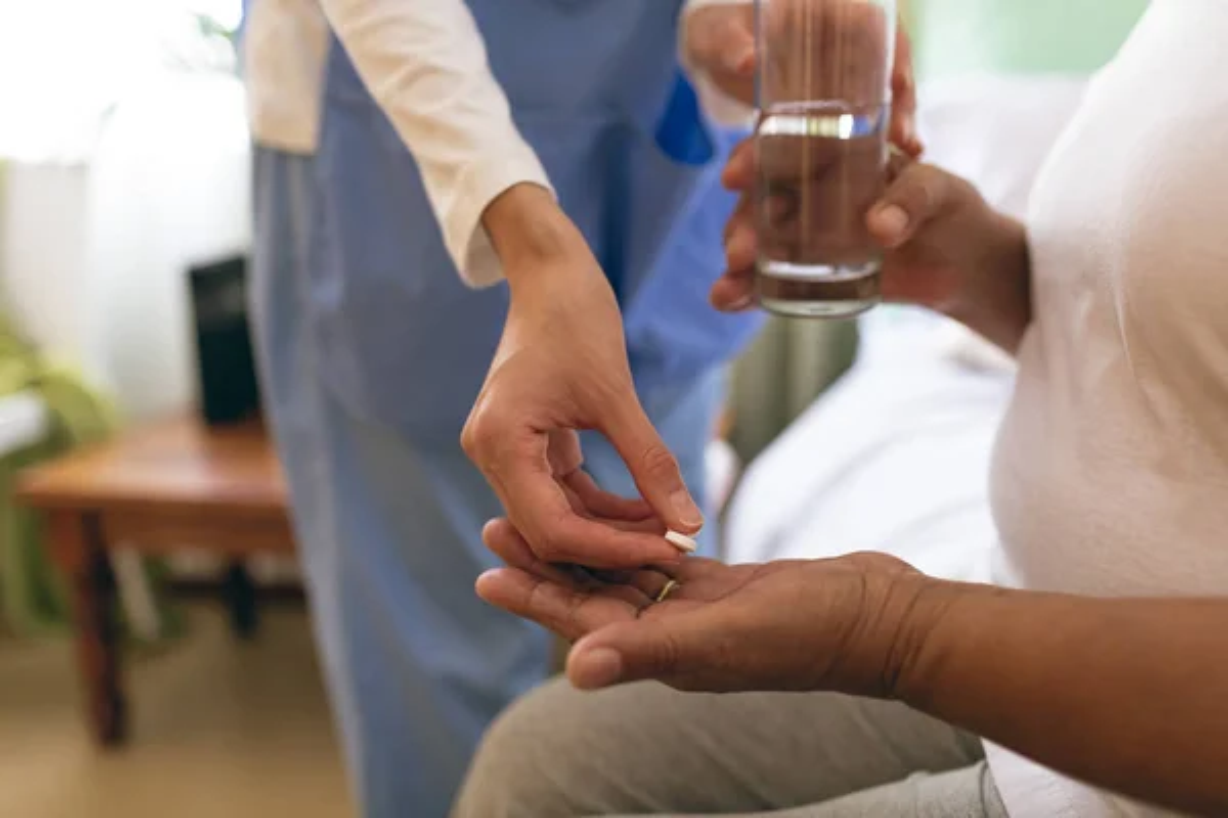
Query: Determine the distance from the wooden table leg seen at (93, 618) to the dark object on table seen at (224, 342).
Result: 1.4 feet
Query: Is the wooden table leg seen at (93, 618) less than 4 feet out from the lens?
Result: no
Query: At what distance from the camera does point (539, 326) appear?
Result: 4.7 feet
Query: is the dark object on table closer than 20 feet to the camera
Result: yes
Query: So how far away from us is point (1173, 33) in this picture?
Result: 4.7 feet
Query: distance camera point (58, 174)
Result: 9.0 feet
Query: Measure how far point (647, 346) and point (1173, 33) are from each other.
Result: 1.9 feet
Query: is the camera less than 4 feet away from point (647, 346)
Result: no
